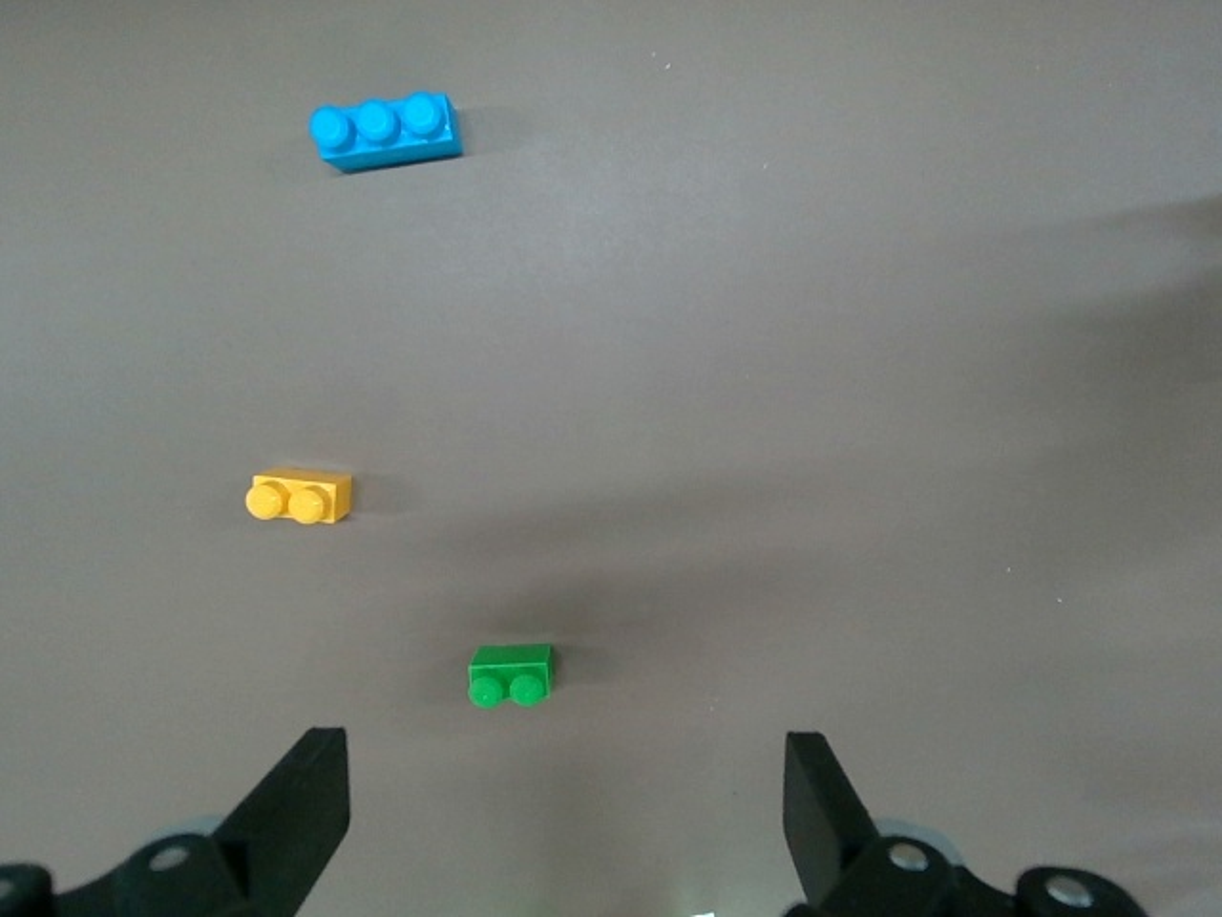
Query: Across, is the green brick located at [512, 675] bigger than 80 mm? Reply YES or NO.
Result: NO
Query: how far away is the green brick located at [512, 675] from the camera in this shot
I need it in mm.
Result: 587 mm
Query: Figure out the length of the green brick located at [512, 675]. I need it in mm.
Result: 66 mm
Query: How far from the camera would you say the blue brick located at [386, 128] is? I need it in mm.
Result: 505 mm
Query: i need the depth for the yellow brick located at [302, 495]
I need it in mm.
Result: 547 mm
